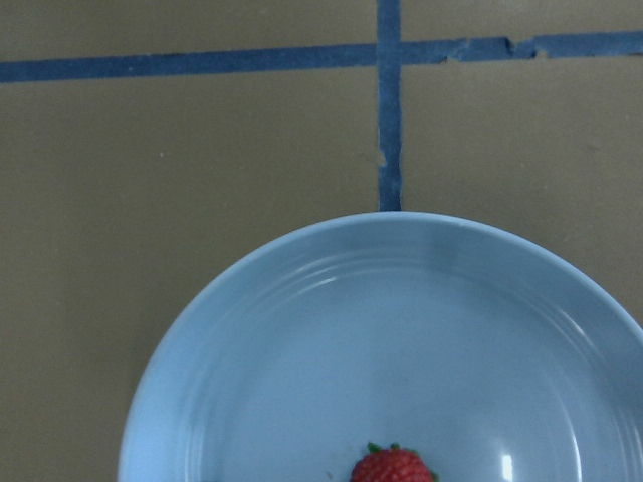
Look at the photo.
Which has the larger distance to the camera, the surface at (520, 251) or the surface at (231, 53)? the surface at (231, 53)
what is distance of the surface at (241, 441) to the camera about 18.4 centimetres
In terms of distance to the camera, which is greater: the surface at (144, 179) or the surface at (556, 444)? the surface at (144, 179)
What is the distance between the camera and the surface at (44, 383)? about 19.9 centimetres
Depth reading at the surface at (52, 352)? about 20.0 centimetres
